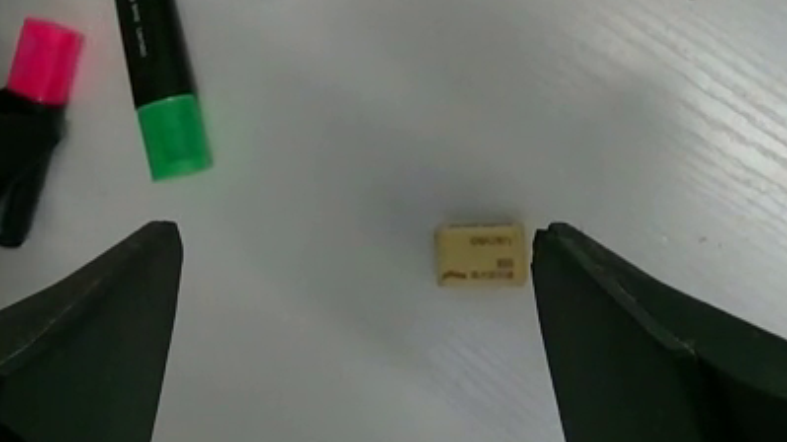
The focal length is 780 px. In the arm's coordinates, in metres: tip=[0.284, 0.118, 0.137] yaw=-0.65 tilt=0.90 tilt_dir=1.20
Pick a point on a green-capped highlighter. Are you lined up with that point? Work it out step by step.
Green-capped highlighter: at (160, 72)
Where the gripper would land if it went straight down: (493, 184)
Offset right in the image ~ -0.134 m
Offset up in the image ~ 0.045 m
Image right, in the arm's axes = (cos(yaw), sin(yaw)) = (cos(-0.65), sin(-0.65)) = (0.796, -0.605)
Image up, in the arm's axes = (-sin(yaw), cos(yaw)) = (0.605, 0.796)
Move = offset right * image right + offset up * image up = -0.134 * (0.796, -0.605) + 0.045 * (0.605, 0.796) = (-0.079, 0.117) m
Goal = tip + move = (0.284, 0.118) + (-0.079, 0.117) = (0.205, 0.235) m
Distance to move = sqrt((-0.079)**2 + 0.117**2) = 0.141 m
Lined up (within 0.02 m)? 0.141 >= 0.02, so no
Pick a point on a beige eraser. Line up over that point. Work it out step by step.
Beige eraser: at (476, 257)
Where the gripper would land if it went straight down: (493, 184)
Offset right in the image ~ -0.004 m
Offset up in the image ~ -0.026 m
Image right, in the arm's axes = (cos(yaw), sin(yaw)) = (cos(-0.65), sin(-0.65)) = (0.796, -0.605)
Image up, in the arm's axes = (-sin(yaw), cos(yaw)) = (0.605, 0.796)
Move = offset right * image right + offset up * image up = -0.004 * (0.796, -0.605) + (-0.026) * (0.605, 0.796) = (-0.019, -0.018) m
Goal = tip + move = (0.284, 0.118) + (-0.019, -0.018) = (0.265, 0.100) m
Distance to move = sqrt((-0.019)**2 + (-0.018)**2) = 0.026 m
Lined up already (within 0.02 m)? 0.026 >= 0.02, so no
